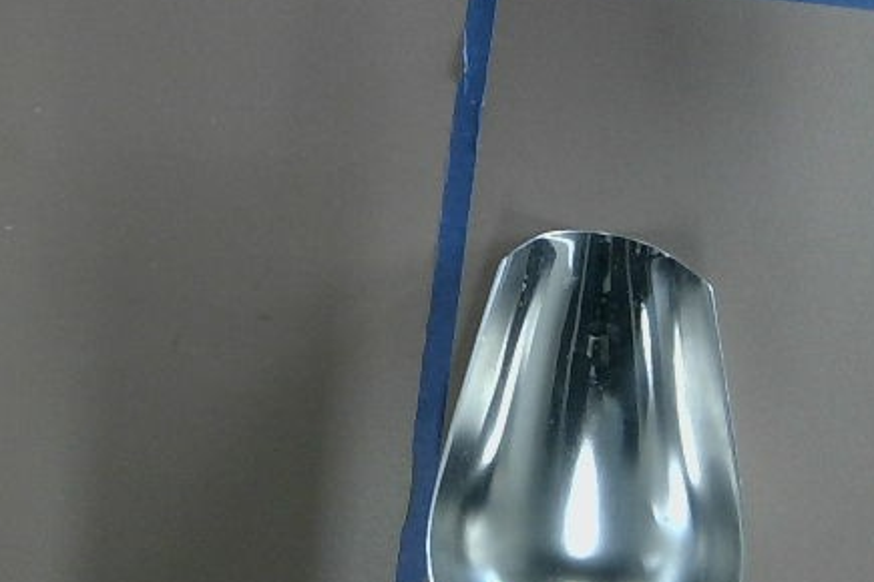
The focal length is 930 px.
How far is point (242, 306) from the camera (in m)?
0.33
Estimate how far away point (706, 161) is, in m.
0.33
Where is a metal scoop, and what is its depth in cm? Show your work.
Pixel: (585, 540)
Edge pixels: (445, 453), (732, 453)
Size in pixels = 732 − 445 = 287 px
Real size ≈ 9.6 cm
Distance = focal length × real size ÷ size in pixels = 930 × 9.6 ÷ 287 = 31.1 cm
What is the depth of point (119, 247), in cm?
32.9
